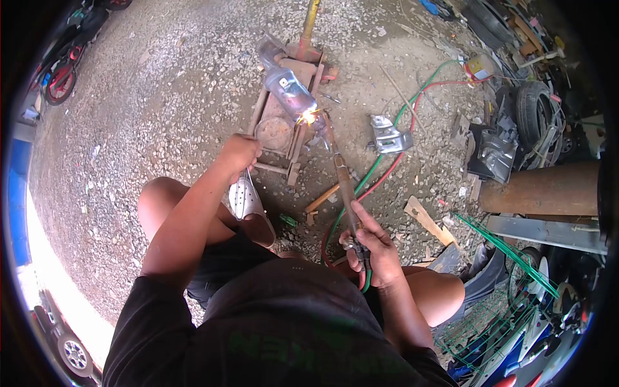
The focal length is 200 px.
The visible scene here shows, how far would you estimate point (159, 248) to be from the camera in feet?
0.766

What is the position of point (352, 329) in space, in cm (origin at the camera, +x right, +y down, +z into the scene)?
(6.3, 20.5, 24.9)

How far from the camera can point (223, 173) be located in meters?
0.330

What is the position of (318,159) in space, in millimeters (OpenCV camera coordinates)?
(30, -150, 806)

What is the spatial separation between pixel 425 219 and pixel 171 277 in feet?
3.213

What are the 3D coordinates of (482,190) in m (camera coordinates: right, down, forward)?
(0.953, -0.030, 0.795)

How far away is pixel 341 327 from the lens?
0.809ft

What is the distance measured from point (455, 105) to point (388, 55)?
506 millimetres

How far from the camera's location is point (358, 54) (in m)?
0.828

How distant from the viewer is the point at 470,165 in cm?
77.9

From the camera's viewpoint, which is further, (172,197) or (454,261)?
(454,261)

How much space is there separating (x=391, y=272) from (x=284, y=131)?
0.503 m

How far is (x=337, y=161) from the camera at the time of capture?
0.438 metres

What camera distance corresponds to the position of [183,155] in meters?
0.761

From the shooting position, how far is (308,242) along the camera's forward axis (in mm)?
801

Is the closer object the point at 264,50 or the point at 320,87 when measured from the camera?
the point at 264,50

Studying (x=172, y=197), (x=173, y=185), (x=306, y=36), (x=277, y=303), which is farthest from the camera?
(x=306, y=36)

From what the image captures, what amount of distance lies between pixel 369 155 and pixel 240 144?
617 mm

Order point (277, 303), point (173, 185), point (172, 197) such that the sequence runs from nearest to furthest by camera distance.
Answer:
point (277, 303) → point (172, 197) → point (173, 185)

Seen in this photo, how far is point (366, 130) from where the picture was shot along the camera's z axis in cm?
82.8

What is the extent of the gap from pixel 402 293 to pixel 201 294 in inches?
17.07

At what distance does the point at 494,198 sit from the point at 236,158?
3.994 feet
